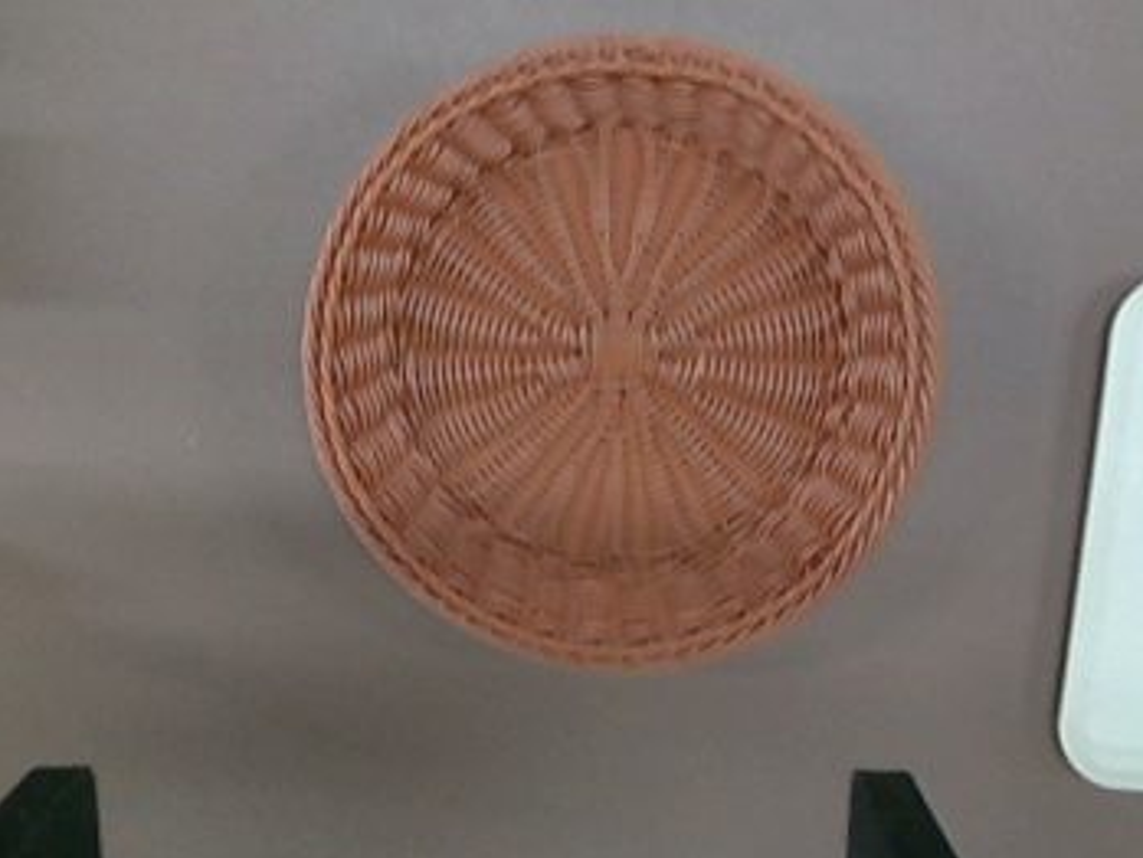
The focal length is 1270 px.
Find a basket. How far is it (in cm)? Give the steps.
Pixel: (623, 345)
Edge pixels: (397, 578), (847, 128)
Apparent size = √((847 − 397)² + (578 − 128)²) = 636 px
Actual size ≈ 29.3 cm
Distance from the camera = focal length × actual size ÷ apparent size = 1270 × 29.3 ÷ 636 = 58.5 cm
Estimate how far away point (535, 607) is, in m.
0.617
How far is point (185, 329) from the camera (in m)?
0.642
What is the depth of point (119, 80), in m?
0.628
